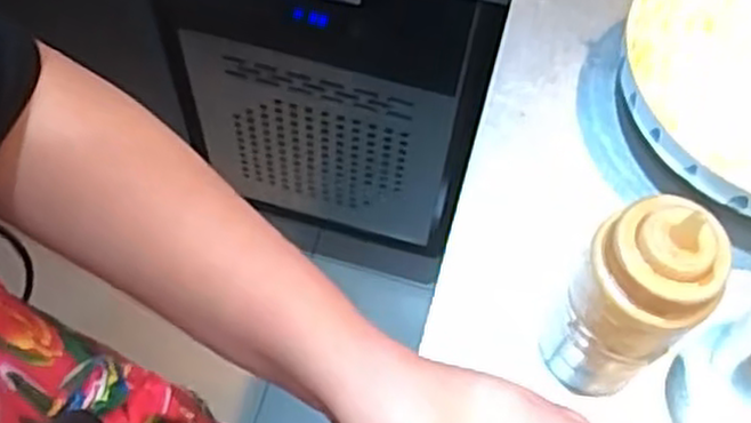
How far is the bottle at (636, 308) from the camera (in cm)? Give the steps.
Opposite edges: (546, 365), (716, 217)
Actual size ≈ 12.1 cm
Size in pixels = sqrt((716 - 546)^2 + (365 - 217)^2) = 225 px
Focal length ≈ 840 px
Depth = focal length * actual size / size in pixels = 840 * 12.1 / 225 = 45.2 cm
